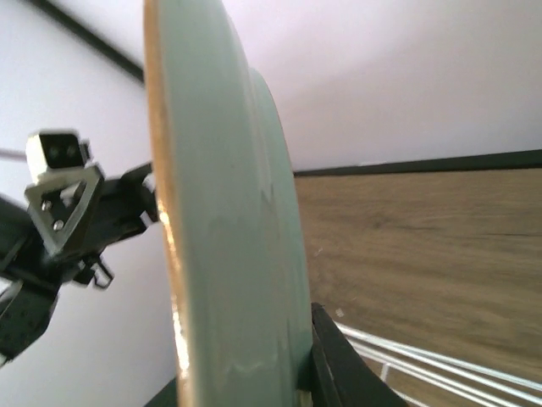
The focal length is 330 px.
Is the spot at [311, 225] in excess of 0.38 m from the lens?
Yes.

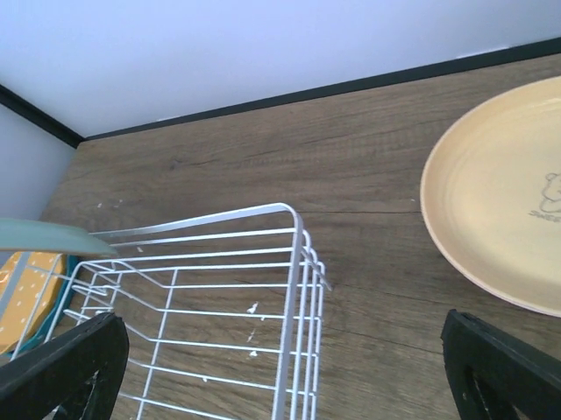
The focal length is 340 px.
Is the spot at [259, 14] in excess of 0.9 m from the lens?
No.

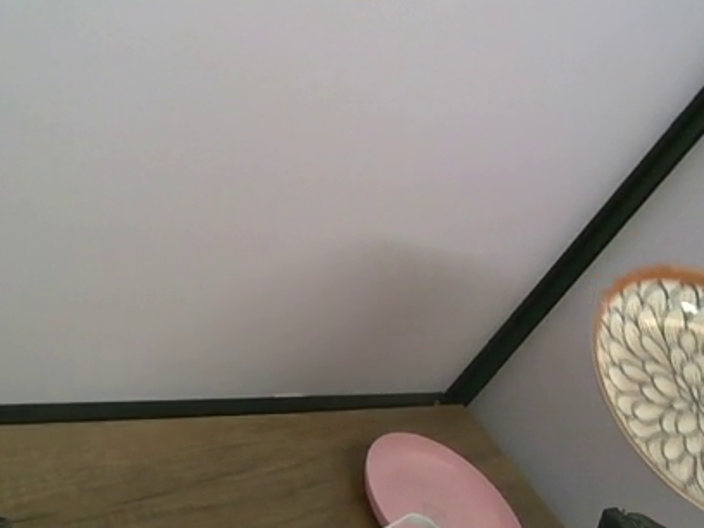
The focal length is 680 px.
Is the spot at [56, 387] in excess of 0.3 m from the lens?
Yes.

